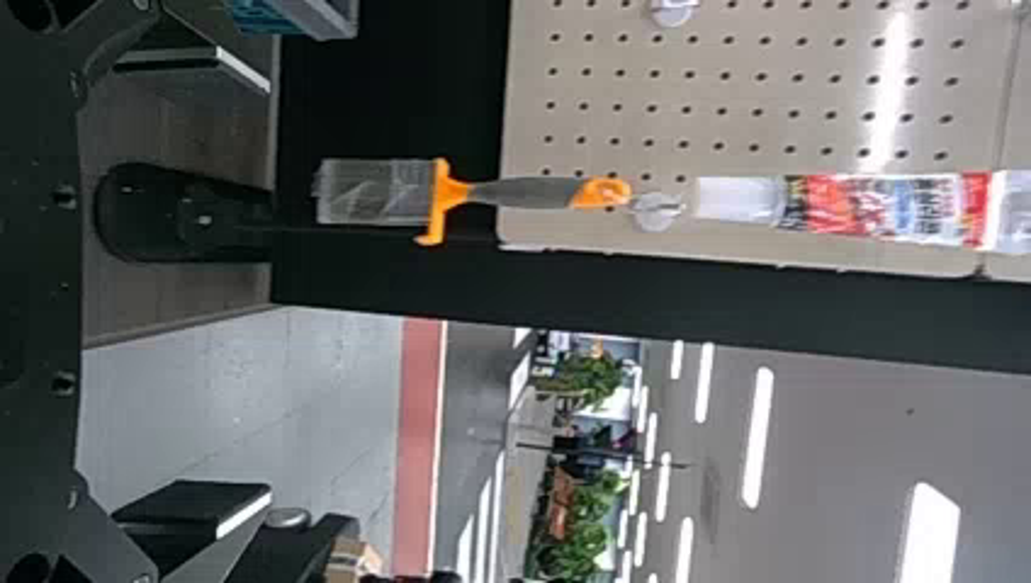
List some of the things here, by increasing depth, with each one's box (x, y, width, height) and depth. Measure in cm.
orange handled scraper: [314, 158, 318, 87]; 40.0 cm
green plant: [540, 522, 68, 61]; 484.2 cm
green plant: [571, 471, 54, 54]; 486.0 cm
green plant: [535, 352, 87, 54]; 524.8 cm

